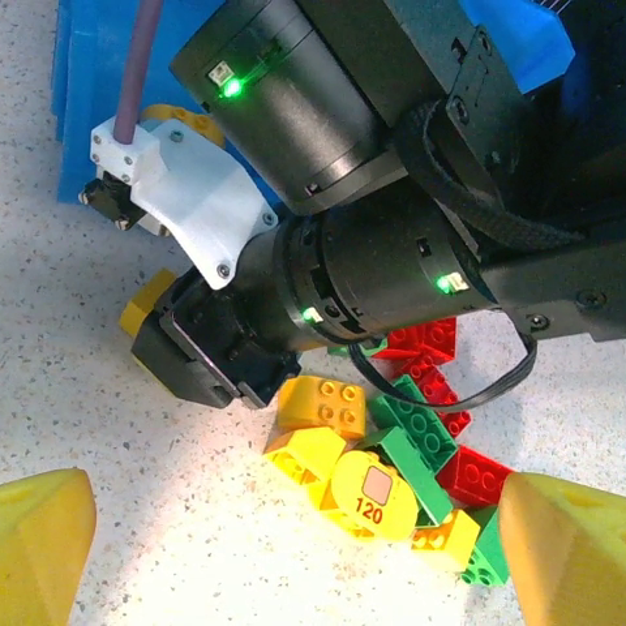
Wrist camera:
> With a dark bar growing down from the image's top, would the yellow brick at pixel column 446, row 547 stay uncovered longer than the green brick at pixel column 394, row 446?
yes
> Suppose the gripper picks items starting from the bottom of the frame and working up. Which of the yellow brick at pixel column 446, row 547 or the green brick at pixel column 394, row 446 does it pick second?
the green brick
